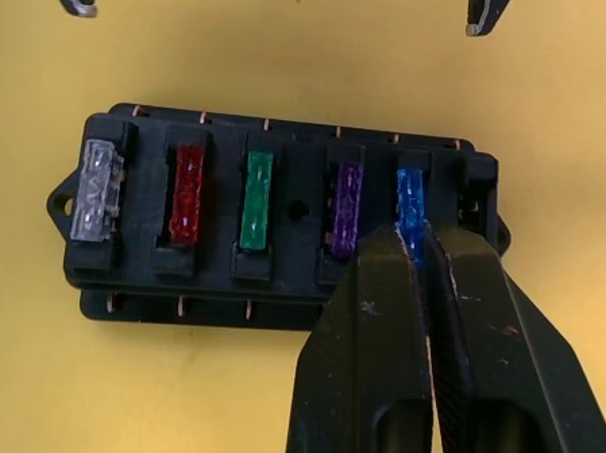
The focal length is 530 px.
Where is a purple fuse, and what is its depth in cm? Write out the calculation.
Pixel: (343, 242)
Endpoints: (341, 258), (352, 162)
Apparent span = √((352 - 341)² + (258 - 162)²) = 97 px
Physical span ≈ 2.1 cm
Distance = focal length · physical span / apparent span = 530 · 2.1 / 97 = 11.5 cm
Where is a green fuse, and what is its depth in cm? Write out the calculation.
Pixel: (259, 163)
Endpoints: (252, 250), (260, 151)
Apparent span = √((260 - 252)² + (250 - 151)²) = 99 px
Physical span ≈ 2.2 cm
Distance = focal length · physical span / apparent span = 530 · 2.2 / 99 = 11.8 cm
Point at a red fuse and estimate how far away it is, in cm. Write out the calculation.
Pixel: (190, 154)
Endpoints: (182, 246), (190, 146)
Apparent span = √((190 - 182)² + (246 - 146)²) = 100 px
Physical span ≈ 2.1 cm
Distance = focal length · physical span / apparent span = 530 · 2.1 / 100 = 11.1 cm
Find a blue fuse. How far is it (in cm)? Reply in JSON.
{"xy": [412, 197], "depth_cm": 11.0}
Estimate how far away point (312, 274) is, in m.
0.12
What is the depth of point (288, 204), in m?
0.12
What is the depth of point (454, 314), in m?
0.07
